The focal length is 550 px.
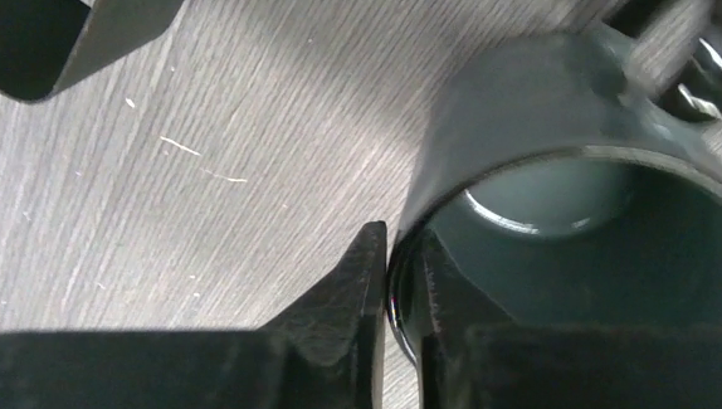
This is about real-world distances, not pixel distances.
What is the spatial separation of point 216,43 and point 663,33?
6.05 inches

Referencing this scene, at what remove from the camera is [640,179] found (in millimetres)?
179

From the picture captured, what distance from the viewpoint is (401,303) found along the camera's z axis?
12.2 centimetres

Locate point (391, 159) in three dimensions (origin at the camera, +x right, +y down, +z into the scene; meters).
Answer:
(0.013, -0.018, 0.212)

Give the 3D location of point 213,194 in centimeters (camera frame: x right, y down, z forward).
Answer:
(-6.3, -0.5, 24.0)

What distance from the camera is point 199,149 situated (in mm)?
228

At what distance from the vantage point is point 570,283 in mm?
177

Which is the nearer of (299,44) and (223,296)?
(299,44)

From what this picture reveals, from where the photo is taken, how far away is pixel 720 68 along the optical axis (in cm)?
10.2

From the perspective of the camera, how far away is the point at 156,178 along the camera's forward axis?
0.792 feet

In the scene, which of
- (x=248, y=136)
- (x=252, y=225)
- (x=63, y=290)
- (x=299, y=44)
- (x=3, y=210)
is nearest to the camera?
(x=299, y=44)

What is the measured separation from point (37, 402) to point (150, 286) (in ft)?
0.866

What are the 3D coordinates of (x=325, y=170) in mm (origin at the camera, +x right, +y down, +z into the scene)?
(-14, -14, 222)

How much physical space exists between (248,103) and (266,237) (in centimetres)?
6.5

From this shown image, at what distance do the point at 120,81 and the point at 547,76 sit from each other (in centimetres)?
16.2

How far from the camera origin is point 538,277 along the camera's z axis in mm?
181

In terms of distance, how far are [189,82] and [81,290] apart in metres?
0.145

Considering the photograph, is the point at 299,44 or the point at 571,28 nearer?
the point at 571,28

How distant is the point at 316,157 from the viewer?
219 millimetres

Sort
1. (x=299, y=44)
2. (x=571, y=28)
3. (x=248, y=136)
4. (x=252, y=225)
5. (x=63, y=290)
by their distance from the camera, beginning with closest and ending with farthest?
(x=571, y=28), (x=299, y=44), (x=248, y=136), (x=252, y=225), (x=63, y=290)

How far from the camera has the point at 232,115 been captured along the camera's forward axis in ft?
0.707

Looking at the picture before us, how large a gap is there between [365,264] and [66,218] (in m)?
0.205
